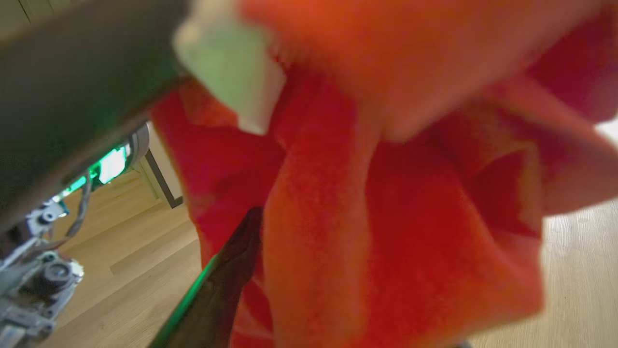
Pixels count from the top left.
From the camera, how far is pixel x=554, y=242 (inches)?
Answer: 28.4
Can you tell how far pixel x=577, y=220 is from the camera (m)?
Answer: 0.776
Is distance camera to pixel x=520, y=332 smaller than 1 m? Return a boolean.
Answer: true
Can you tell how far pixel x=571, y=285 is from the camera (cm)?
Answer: 59.4
